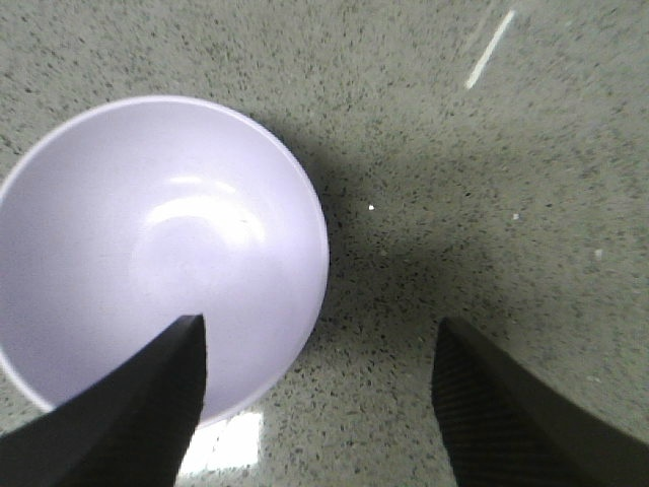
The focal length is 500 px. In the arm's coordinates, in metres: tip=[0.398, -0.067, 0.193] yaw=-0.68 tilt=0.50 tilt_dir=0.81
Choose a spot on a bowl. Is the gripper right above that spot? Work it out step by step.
Bowl: pixel (158, 208)
Going straight down, the gripper lands at: (311, 331)
Gap right in the image: about -0.073 m
Gap up in the image: about 0.054 m
Image right, in the arm's axes = (cos(yaw), sin(yaw)) = (cos(-0.68), sin(-0.68)) = (0.778, -0.629)
Image up, in the arm's axes = (-sin(yaw), cos(yaw)) = (0.629, 0.778)
Move = gap right * image right + gap up * image up = -0.073 * (0.778, -0.629) + 0.054 * (0.629, 0.778) = (-0.023, 0.088) m
Goal = tip + move = (0.398, -0.067) + (-0.023, 0.088) = (0.375, 0.021) m
Length of the move = sqrt((-0.023)^2 + 0.088^2) = 0.091 m
Lined up (within 0.02 m)? 0.091 >= 0.02, so no
